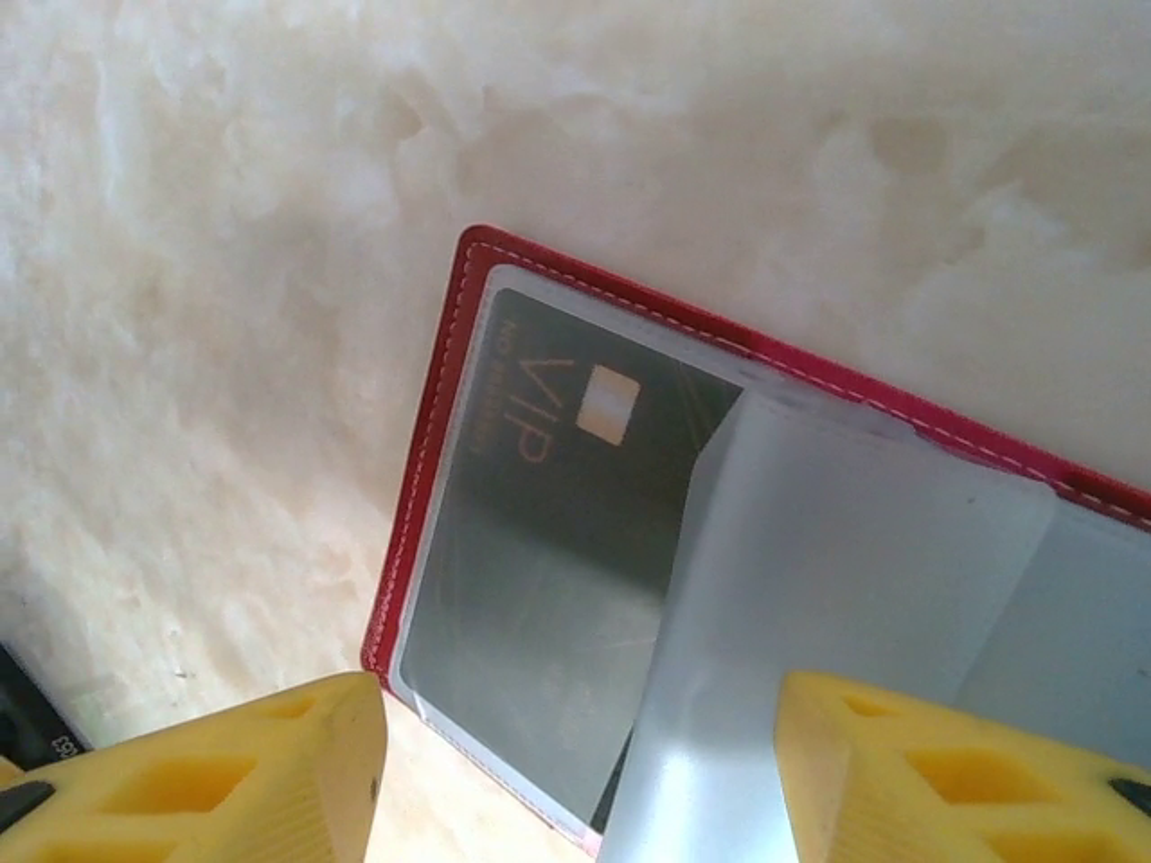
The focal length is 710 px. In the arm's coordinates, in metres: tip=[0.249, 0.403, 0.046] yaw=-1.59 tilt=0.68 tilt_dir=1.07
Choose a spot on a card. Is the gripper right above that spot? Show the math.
Card: pixel (540, 540)
Spot straight below the gripper: (663, 644)
Gap right in the image ≈ -0.026 m
Gap up in the image ≈ 0.012 m
Image right, in the arm's axes = (cos(yaw), sin(yaw)) = (cos(-1.59), sin(-1.59)) = (-0.019, -1.000)
Image up, in the arm's axes = (-sin(yaw), cos(yaw)) = (1.000, -0.019)
Move = gap right * image right + gap up * image up = -0.026 * (-0.019, -1.000) + 0.012 * (1.000, -0.019) = (0.012, 0.026) m
New position = tip + move = (0.249, 0.403) + (0.012, 0.026) = (0.261, 0.429) m
Distance to move = sqrt(0.012^2 + 0.026^2) = 0.029 m
Lined up (within 0.02 m)? 0.029 >= 0.02, so no
